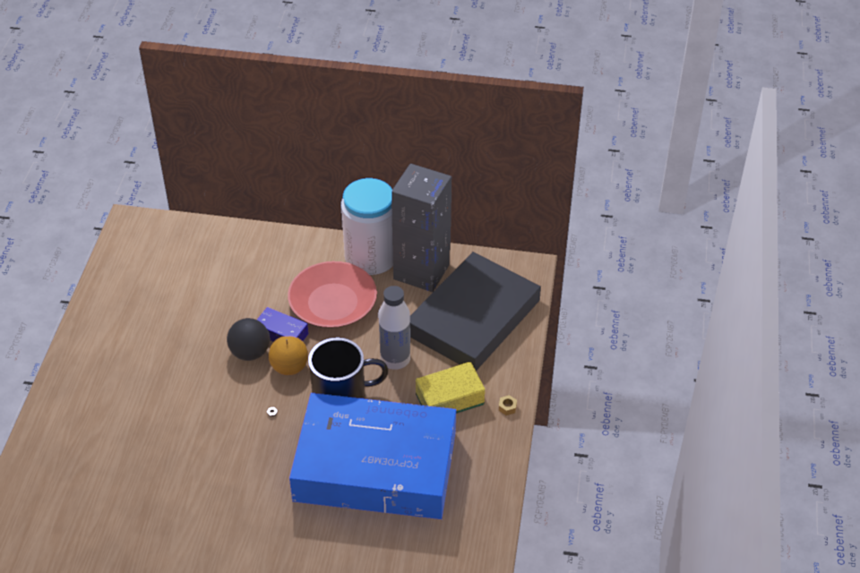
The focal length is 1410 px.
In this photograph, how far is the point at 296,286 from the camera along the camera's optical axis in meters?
2.279

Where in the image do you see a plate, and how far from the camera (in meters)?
[331, 294], 2.289 meters

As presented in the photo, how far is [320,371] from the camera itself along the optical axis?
2.148m

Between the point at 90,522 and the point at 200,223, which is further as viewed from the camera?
the point at 200,223

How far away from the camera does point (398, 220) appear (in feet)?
7.249

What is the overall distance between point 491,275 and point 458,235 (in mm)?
457

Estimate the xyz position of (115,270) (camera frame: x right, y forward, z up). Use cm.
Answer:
(-52.1, 232.8, 2.6)

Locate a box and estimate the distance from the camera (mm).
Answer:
(473, 311), 2222 mm

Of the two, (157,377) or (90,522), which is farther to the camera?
(157,377)

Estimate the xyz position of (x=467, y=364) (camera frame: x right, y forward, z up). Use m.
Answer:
(0.057, 2.145, -0.119)

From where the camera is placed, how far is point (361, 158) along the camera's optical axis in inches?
102.92

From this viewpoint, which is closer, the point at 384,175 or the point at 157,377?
the point at 157,377

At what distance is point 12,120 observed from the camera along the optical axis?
12.510ft

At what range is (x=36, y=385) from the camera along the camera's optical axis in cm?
216.4

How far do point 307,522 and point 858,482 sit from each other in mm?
1499

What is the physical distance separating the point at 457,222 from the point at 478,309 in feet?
1.633

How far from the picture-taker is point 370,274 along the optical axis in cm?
231.5

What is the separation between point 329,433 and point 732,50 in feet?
7.897

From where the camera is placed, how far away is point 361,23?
410.8 centimetres
